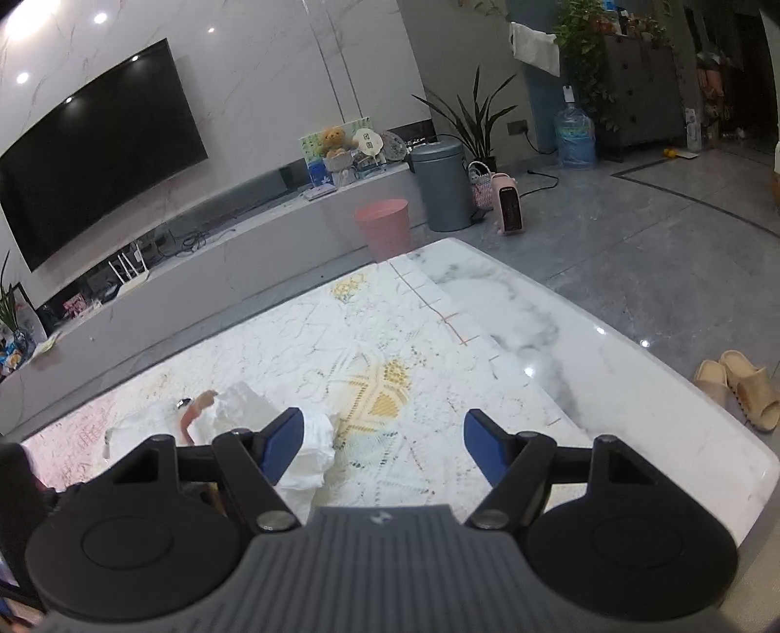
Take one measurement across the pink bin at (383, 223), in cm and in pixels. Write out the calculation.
Real span ~ 17.4 cm
Edge pixels: (365, 236), (409, 221)
Span in the image = sqrt((409 - 365)**2 + (236 - 221)**2) = 46 px
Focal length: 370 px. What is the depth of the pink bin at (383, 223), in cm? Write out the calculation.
Distance from the camera = focal length * real span / span in the image = 370 * 17.4 / 46 = 140.0 cm
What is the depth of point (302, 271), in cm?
161.7
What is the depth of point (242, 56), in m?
1.239
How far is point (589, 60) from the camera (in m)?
1.531
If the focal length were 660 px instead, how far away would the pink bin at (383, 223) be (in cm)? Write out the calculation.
Distance from the camera = focal length * real span / span in the image = 660 * 17.4 / 46 = 249.7 cm
